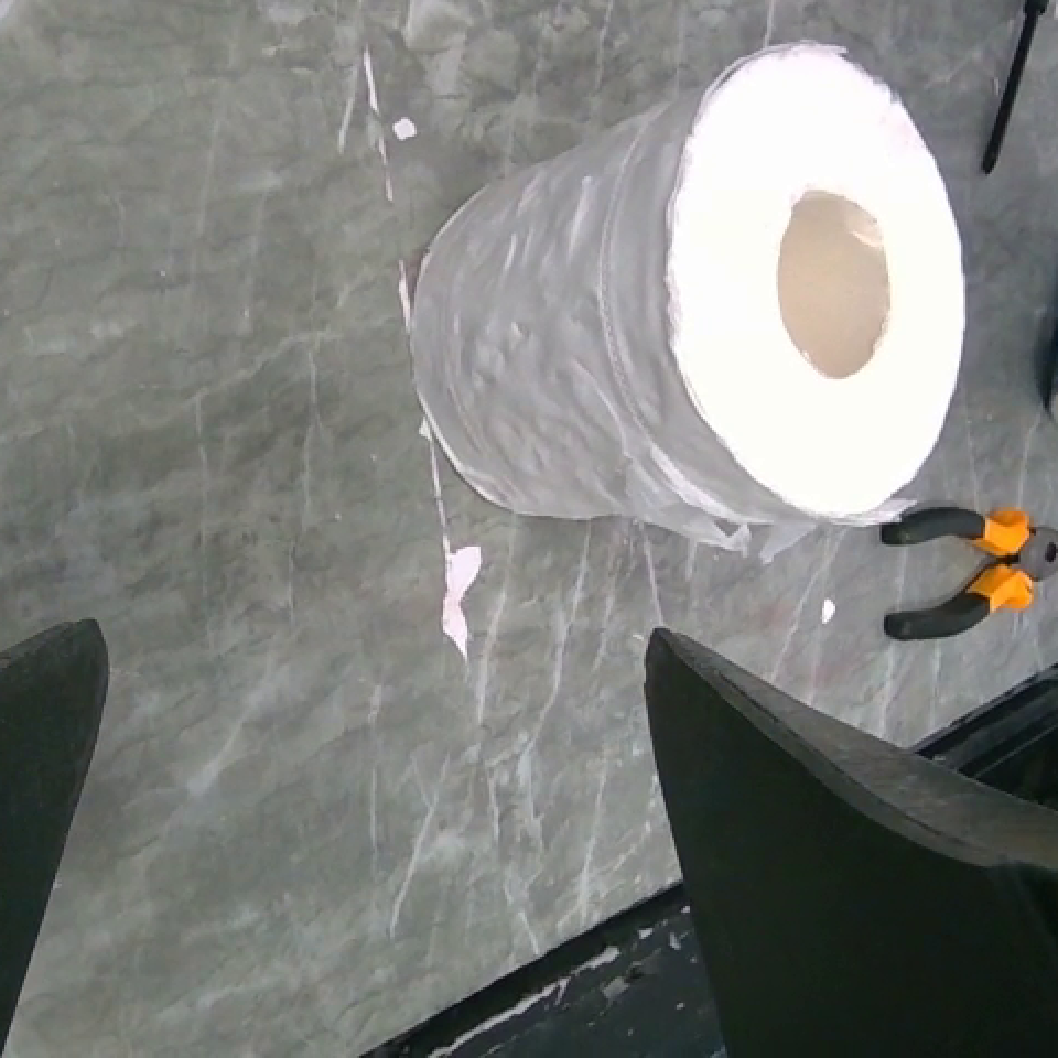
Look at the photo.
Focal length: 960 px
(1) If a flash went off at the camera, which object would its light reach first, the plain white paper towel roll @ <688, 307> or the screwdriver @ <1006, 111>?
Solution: the plain white paper towel roll
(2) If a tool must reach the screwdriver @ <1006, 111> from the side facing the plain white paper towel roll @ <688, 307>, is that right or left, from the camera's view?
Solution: left
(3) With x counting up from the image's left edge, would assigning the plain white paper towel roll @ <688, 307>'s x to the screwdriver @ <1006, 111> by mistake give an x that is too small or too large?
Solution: too small
